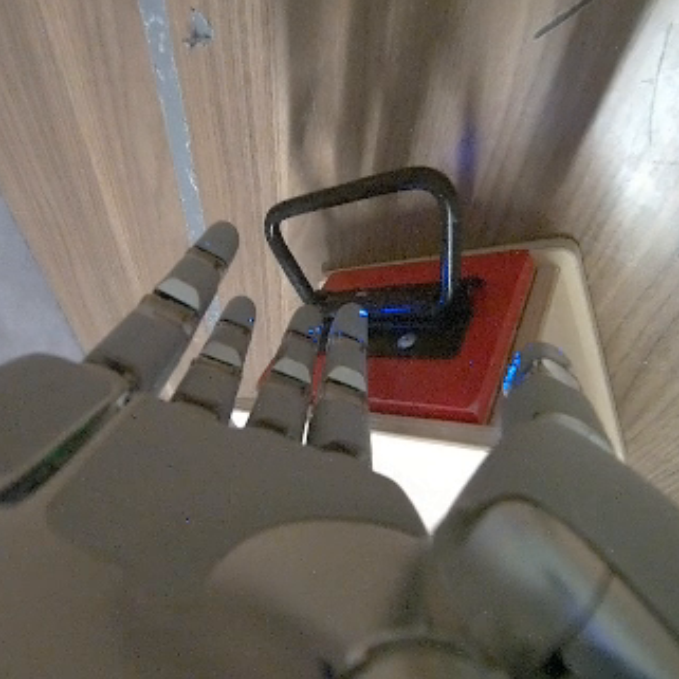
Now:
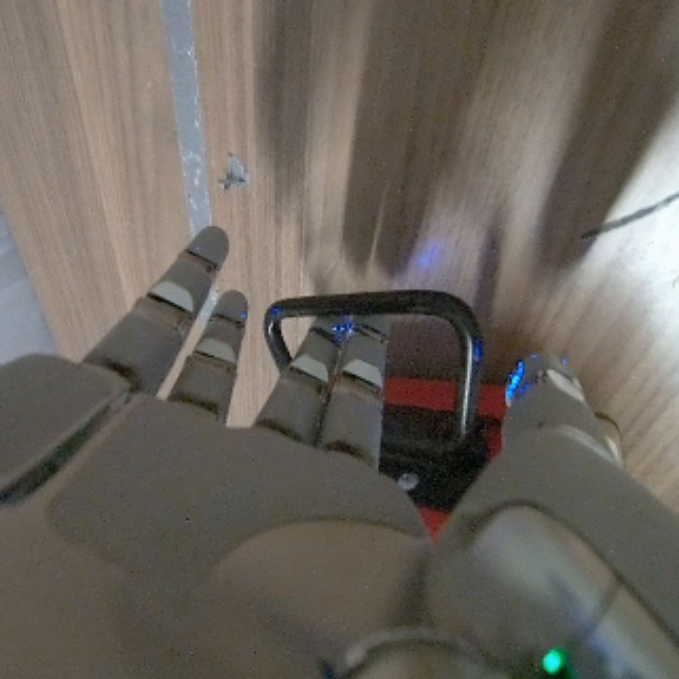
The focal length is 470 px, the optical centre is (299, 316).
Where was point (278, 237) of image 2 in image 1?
[248, 97]
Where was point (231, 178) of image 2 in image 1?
[196, 36]
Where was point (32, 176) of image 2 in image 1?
out of view
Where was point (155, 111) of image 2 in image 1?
out of view
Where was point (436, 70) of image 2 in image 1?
out of view
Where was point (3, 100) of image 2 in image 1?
out of view
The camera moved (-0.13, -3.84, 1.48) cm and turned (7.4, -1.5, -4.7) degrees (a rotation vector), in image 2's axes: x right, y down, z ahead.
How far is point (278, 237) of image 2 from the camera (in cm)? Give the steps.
Match in image 1: (248, 97)
Lens distortion: small, but non-square pixels can throw off triangulation
Estimated depth: about 25.0 cm
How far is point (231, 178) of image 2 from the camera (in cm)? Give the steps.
Match in image 1: (196, 36)
Lens distortion: small, but non-square pixels can throw off triangulation
Estimated depth: about 24.8 cm
